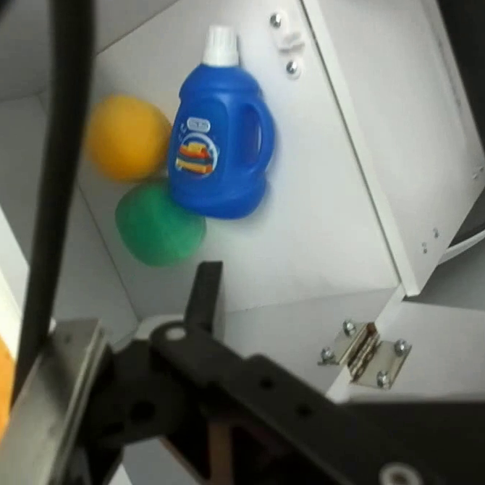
the blue bottle at (219,137), width
No need to be exact. Spell it out.
Seven centimetres.

Measure the blue bottle at (219,137) for me, longest side. No need to be exact. Spell it out.
Eleven centimetres.

How far from the camera would you say the blue bottle at (219,137) is? No need to be exact. Spell it out.
Thirty-four centimetres.

How far does the orange ball at (129,137) lie from the point of view of this shot? No need to be exact. Spell it out.
Thirty-seven centimetres.

